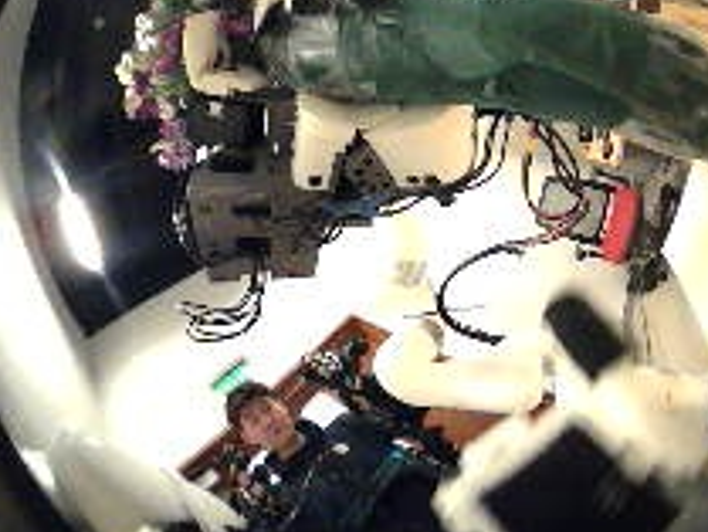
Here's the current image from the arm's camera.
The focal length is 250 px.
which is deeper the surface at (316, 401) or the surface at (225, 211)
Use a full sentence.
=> Depth comparison of the surface at (316, 401) and the surface at (225, 211): the farther is the surface at (316, 401).
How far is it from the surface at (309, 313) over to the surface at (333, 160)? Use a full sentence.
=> A string stretched from the surface at (309, 313) to the surface at (333, 160) would measure 202.9 centimeters.
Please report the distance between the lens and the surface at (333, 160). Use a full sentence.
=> The photo places the surface at (333, 160) at a depth of 14.2 centimeters.
